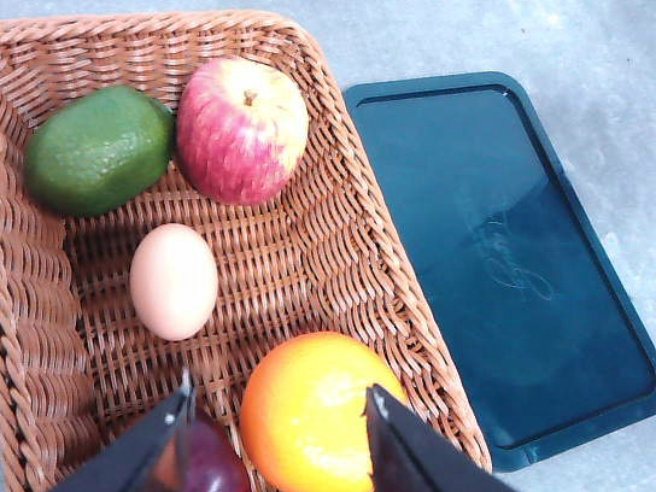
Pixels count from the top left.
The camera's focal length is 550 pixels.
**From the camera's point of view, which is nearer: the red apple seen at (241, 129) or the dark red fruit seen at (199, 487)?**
The dark red fruit

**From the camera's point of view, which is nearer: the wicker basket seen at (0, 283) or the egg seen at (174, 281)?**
The wicker basket

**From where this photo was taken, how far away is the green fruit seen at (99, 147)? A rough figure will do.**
26 cm

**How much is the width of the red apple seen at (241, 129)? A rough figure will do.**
7 cm

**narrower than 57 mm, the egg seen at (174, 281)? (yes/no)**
Yes

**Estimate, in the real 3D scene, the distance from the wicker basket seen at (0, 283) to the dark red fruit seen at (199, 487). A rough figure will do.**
12 cm

